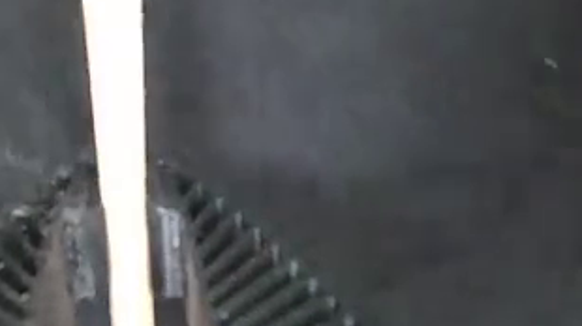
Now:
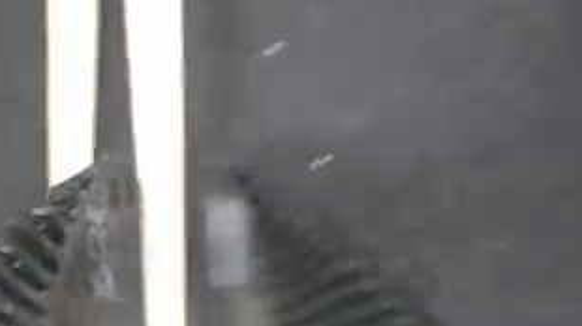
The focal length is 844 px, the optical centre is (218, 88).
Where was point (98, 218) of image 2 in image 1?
moved
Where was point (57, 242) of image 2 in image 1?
on the gripper
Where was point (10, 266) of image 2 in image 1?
on the gripper
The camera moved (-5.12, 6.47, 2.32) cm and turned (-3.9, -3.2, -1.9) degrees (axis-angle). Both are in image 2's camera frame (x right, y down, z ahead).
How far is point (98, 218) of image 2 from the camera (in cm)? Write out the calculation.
In image 1: it moved, so can't triangulate
Depth by eye: about 11.8 cm
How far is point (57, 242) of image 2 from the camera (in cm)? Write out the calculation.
In image 1: it moves with the camera, so can't triangulate
Depth by eye: about 11.2 cm
